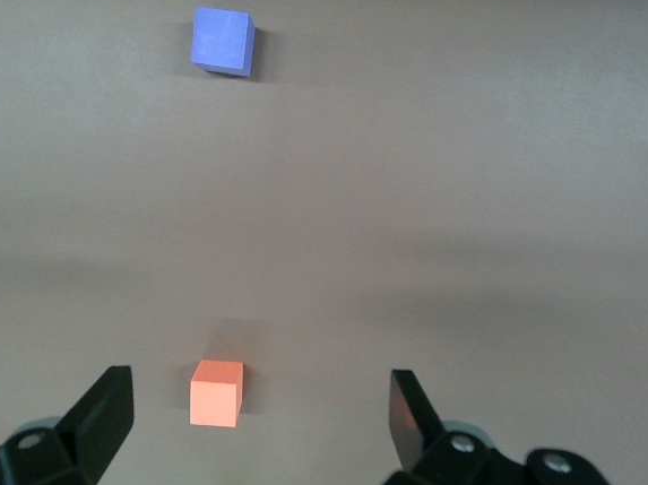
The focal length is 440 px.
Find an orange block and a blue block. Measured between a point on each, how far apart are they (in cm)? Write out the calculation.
Orange block: at (217, 381), depth ≈ 57.5 cm
Blue block: at (222, 46), depth ≈ 48.7 cm
Gap across the image ≈ 40.7 cm
Depth gap = 57.5 − 48.7 = 8.8 cm
Total distance = √(gap across the image² + depth gap²) = √(40.7² + 8.8²) = 41.6 cm
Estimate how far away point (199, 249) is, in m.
0.593
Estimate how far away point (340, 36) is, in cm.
53.8
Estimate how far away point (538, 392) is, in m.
0.623
